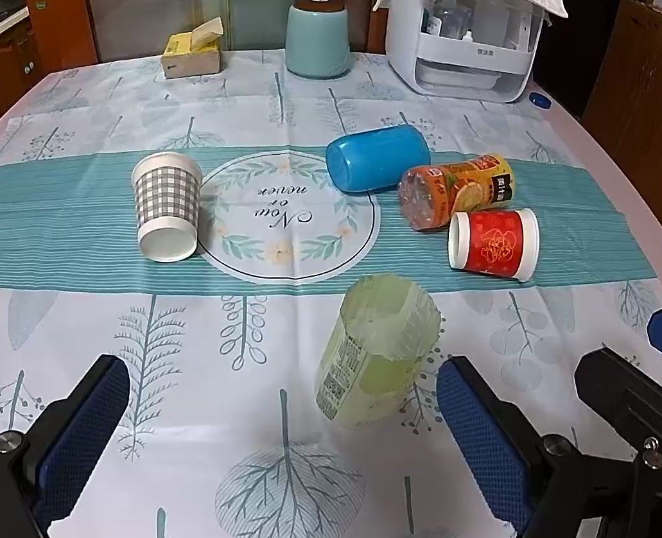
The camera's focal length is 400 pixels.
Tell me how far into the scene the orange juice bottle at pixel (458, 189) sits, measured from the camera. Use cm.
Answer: 37.1
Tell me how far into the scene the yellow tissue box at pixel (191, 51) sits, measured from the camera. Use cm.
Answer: 57.2
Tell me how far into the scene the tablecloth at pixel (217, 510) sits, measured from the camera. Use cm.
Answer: 21.8
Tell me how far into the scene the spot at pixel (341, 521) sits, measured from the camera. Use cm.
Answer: 22.4
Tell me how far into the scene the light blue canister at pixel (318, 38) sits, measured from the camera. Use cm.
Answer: 56.3
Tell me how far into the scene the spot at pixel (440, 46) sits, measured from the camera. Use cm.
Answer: 53.3
